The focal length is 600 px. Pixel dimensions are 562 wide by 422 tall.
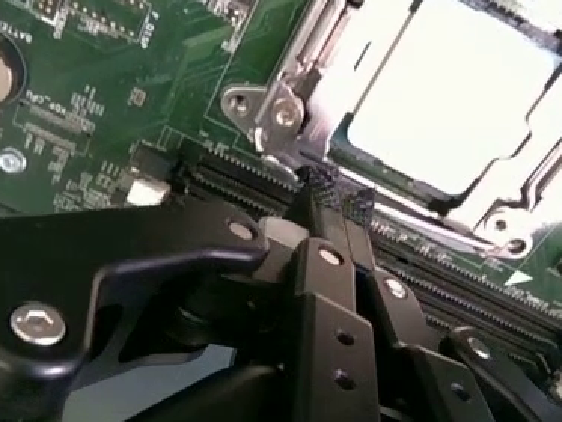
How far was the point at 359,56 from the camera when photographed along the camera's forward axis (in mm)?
152

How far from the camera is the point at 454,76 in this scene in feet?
0.498

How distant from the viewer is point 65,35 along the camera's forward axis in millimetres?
160

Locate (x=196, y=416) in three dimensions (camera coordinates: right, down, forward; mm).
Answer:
(-11, 26, 73)

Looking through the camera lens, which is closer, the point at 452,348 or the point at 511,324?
the point at 452,348

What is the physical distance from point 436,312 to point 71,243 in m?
0.135

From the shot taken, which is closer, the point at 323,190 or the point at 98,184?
the point at 323,190

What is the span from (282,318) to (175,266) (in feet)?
0.068

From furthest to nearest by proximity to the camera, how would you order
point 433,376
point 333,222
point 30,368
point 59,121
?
point 59,121, point 333,222, point 433,376, point 30,368

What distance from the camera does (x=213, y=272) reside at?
4.14 inches

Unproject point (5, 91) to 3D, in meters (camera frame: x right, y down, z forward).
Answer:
(-0.073, -0.032, 0.161)

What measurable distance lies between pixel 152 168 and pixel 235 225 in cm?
5.2

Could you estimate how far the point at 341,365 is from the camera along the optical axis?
0.276ft

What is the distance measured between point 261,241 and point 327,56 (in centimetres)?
6.1

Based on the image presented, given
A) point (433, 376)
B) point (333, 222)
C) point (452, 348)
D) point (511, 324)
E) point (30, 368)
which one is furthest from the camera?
point (511, 324)

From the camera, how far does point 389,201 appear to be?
0.173 m

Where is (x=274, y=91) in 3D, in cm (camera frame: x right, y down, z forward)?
(-0.2, -3.1, 15.9)

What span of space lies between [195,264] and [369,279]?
4.1cm

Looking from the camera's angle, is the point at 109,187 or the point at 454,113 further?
the point at 109,187

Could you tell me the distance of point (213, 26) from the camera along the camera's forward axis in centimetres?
15.7

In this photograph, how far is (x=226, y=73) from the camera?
0.532ft

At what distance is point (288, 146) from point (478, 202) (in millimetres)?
56

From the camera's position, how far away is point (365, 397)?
0.080 m
